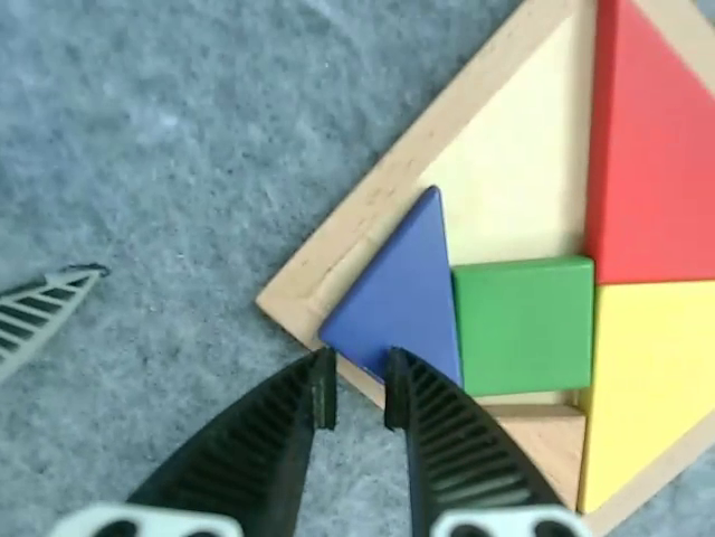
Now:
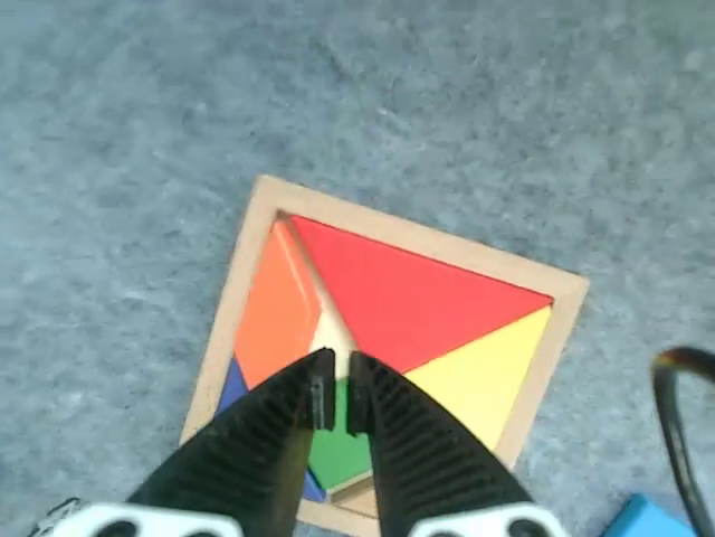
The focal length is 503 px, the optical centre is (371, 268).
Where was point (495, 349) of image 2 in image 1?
out of view
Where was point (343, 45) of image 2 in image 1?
out of view
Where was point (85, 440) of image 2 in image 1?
[146, 195]
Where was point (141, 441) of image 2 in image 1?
[226, 231]
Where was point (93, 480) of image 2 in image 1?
[128, 256]
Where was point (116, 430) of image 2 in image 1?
[199, 200]
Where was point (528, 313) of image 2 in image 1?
out of view
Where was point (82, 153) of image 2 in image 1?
out of view
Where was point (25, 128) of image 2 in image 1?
out of view
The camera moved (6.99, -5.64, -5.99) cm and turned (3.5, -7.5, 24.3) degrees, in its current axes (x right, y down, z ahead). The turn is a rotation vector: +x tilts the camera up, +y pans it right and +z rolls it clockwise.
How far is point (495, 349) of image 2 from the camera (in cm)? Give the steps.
Same point in image 1: out of view, so can't triangulate
Depth ≈ 18.0 cm
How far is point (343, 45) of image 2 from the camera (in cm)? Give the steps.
Same point in image 1: out of view, so can't triangulate
Depth ≈ 17.2 cm
